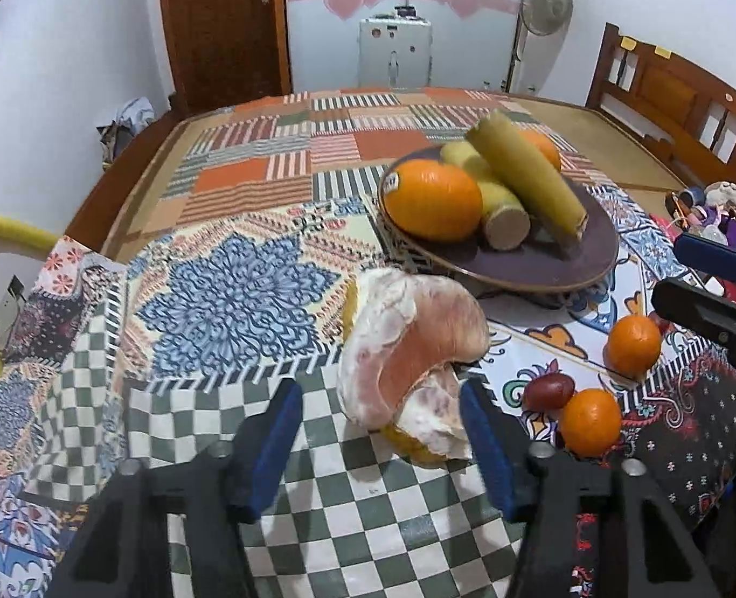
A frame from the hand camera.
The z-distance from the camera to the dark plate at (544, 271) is 199 millimetres.
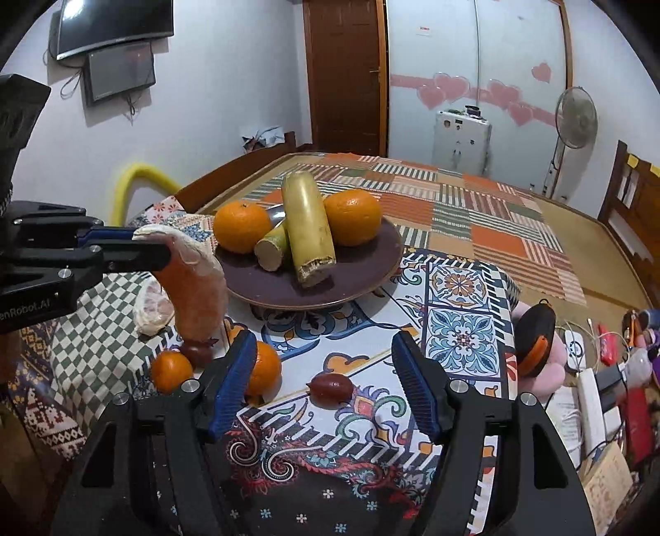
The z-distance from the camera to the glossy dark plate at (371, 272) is 227 millimetres.
